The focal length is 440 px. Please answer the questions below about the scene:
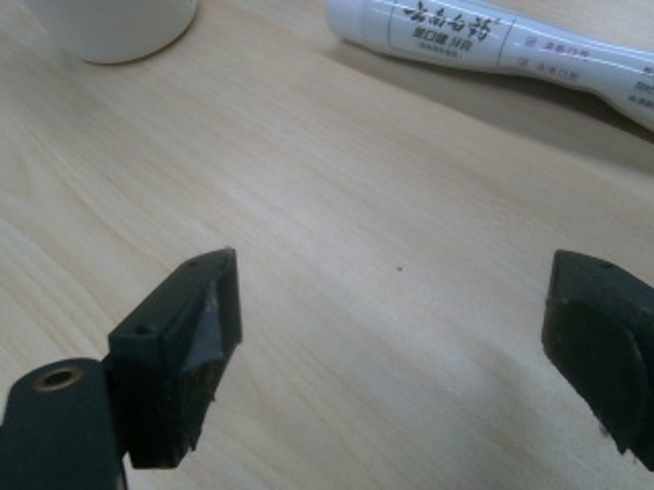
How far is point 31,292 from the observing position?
0.159 meters

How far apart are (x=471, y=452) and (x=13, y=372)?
0.470 feet

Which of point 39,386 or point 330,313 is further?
point 330,313

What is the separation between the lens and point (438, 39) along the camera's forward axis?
0.525ft

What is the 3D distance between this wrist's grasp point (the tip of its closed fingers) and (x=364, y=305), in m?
0.031

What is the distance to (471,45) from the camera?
0.505 feet

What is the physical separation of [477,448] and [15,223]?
181 mm

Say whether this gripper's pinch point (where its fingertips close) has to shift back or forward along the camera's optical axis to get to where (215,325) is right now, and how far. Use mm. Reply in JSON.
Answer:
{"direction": "back", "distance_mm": 29}

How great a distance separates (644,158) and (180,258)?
0.548 feet

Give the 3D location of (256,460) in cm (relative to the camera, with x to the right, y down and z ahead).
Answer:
(-1.9, 6.0, 12.4)

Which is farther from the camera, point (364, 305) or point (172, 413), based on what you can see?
point (364, 305)

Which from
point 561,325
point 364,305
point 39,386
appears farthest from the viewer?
point 364,305

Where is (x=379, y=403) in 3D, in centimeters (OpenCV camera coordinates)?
(1.5, 4.5, 12.6)

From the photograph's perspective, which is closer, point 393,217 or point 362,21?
point 393,217

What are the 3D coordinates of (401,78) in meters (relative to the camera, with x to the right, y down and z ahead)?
(0.031, -0.069, 0.182)

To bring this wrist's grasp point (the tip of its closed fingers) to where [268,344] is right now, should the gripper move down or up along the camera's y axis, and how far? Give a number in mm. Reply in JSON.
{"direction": "down", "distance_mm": 22}

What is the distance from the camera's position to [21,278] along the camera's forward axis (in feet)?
0.533

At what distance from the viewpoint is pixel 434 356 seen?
0.130 meters

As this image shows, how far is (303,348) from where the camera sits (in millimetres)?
137

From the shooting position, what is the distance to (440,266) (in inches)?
5.63

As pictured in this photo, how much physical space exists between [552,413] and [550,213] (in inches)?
2.56

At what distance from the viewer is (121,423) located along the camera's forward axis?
6.7 centimetres

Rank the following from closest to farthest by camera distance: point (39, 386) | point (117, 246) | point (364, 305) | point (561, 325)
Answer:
point (39, 386) → point (561, 325) → point (364, 305) → point (117, 246)

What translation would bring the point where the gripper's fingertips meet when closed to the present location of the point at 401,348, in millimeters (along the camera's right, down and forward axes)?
(8, 23, 21)

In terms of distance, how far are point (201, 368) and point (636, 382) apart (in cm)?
7.1

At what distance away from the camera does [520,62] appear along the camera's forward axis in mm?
148

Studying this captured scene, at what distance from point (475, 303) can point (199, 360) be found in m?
0.090
